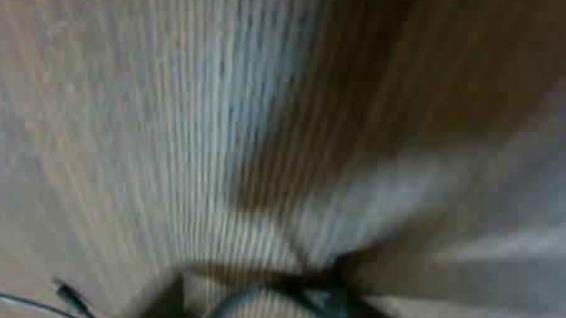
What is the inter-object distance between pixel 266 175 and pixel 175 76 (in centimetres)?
2.8

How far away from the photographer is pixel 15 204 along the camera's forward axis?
19.3 cm

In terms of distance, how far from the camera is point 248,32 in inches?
2.53

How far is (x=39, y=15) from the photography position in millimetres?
85

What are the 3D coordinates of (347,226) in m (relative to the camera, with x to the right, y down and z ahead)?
(0.013, 0.014, 0.087)

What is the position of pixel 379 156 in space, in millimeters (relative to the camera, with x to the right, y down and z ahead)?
(16, -1, 71)

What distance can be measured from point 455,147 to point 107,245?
150mm

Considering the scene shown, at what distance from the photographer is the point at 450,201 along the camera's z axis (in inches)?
2.77

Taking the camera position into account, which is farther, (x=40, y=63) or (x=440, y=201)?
(x=40, y=63)

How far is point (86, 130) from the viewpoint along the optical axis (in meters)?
0.11

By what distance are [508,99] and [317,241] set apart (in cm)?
5.4

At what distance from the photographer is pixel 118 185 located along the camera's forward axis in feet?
0.41

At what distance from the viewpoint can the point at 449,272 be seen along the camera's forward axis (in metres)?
0.08

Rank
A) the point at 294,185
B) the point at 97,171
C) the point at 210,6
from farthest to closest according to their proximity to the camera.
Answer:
the point at 97,171
the point at 294,185
the point at 210,6

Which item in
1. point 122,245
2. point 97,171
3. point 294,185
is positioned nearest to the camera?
point 294,185

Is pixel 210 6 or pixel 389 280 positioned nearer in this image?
pixel 210 6

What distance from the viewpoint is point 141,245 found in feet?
0.49

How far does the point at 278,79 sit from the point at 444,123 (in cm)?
2.7

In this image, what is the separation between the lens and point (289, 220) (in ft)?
0.31

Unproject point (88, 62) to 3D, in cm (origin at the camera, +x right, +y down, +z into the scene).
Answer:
(-4.4, -2.2, 8.9)

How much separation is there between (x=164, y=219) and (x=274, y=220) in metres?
0.04

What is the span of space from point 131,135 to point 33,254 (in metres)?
0.20
